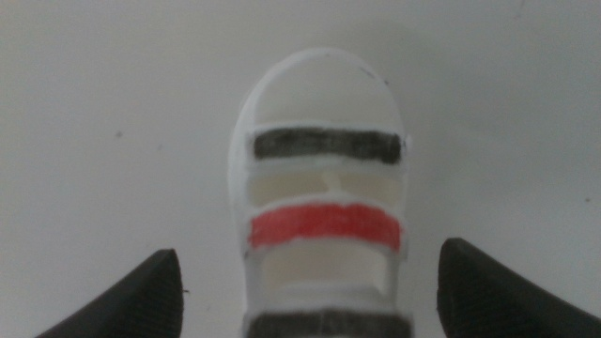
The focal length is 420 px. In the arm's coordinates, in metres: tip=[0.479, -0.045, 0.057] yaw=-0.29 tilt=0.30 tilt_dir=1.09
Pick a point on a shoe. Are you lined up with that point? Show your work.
Shoe: at (323, 225)
Spot straight below the gripper: (318, 273)
Error right in the picture: about 0.000 m
Error up in the picture: about 0.017 m
Picture right, in the arm's axes = (cos(yaw), sin(yaw)) = (cos(-0.29), sin(-0.29)) = (0.958, -0.286)
Picture up, in the arm's axes = (-sin(yaw), cos(yaw)) = (0.286, 0.958)
Move = error right * picture right + error up * picture up = 0.000 * (0.958, -0.286) + 0.017 * (0.286, 0.958) = (0.005, 0.016) m
Goal = tip + move = (0.479, -0.045) + (0.005, 0.016) = (0.484, -0.029) m
Distance to move = sqrt(0.005^2 + 0.016^2) = 0.017 m
Lined up (within 0.02 m)? 0.017 < 0.02, so yes
